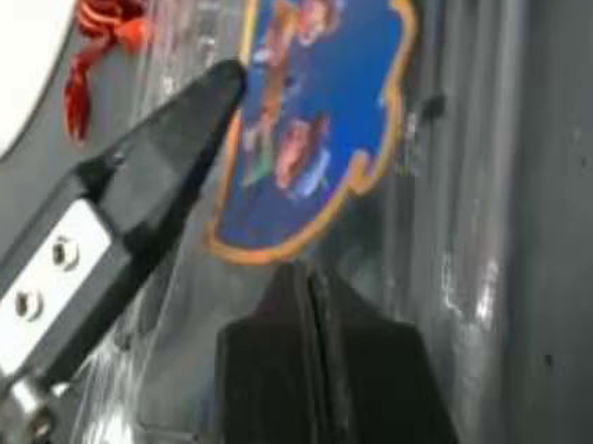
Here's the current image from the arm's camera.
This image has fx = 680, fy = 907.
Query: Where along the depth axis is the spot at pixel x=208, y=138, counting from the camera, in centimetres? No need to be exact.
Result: The spot at pixel x=208, y=138 sits 15 centimetres from the camera.
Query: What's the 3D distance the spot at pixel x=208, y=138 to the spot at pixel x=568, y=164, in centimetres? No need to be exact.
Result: In the real scene, the spot at pixel x=208, y=138 and the spot at pixel x=568, y=164 are separated by 7 centimetres, point to point.
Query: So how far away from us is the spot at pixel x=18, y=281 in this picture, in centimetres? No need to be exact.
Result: From the viewpoint of this photo, the spot at pixel x=18, y=281 is 14 centimetres away.
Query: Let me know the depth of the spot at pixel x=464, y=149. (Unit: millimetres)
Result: The distance from the camera to the spot at pixel x=464, y=149 is 151 millimetres.
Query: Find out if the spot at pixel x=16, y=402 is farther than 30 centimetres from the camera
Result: no
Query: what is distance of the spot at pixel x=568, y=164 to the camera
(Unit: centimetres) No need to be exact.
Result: The spot at pixel x=568, y=164 is at a depth of 14 centimetres.
